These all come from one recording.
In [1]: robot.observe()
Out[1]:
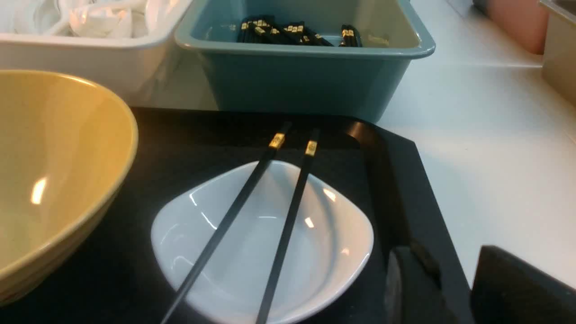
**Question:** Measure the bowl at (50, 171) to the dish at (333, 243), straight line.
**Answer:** Roughly 8.8 inches.

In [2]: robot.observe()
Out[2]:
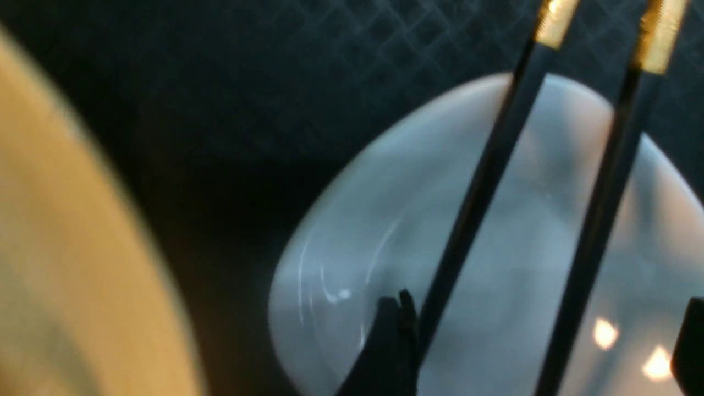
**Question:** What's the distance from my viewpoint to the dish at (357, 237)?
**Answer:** Roughly 6.1 inches.

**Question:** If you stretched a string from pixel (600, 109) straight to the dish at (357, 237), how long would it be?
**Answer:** Roughly 3.2 inches.

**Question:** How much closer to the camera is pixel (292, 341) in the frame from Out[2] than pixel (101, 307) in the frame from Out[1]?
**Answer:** 3.9 inches.

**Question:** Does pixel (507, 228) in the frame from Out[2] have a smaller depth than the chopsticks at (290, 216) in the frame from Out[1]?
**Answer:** Yes.

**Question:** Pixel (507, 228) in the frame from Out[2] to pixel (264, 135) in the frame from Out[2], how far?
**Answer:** Roughly 3.2 inches.

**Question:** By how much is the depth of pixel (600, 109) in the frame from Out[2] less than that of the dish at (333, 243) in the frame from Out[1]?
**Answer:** 5.4 inches.

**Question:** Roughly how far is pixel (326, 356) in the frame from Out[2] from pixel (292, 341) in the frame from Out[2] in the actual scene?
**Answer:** Roughly 0.5 inches.

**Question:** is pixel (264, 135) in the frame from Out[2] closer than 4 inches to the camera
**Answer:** No.

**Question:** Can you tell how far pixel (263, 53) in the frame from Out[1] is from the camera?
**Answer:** Roughly 13.8 inches.

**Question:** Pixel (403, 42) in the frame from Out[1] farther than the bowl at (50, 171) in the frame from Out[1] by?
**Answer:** Roughly 3.9 inches.

